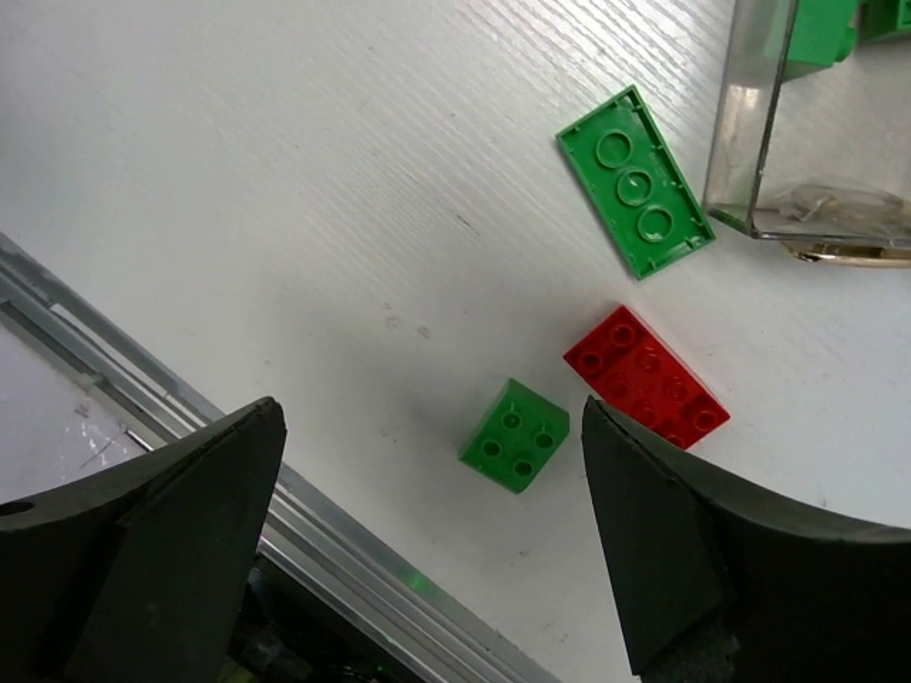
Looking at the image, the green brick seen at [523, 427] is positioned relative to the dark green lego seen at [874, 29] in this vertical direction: down.
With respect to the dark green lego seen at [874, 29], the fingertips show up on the left side of the frame.
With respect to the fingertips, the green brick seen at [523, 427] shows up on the right side of the frame.
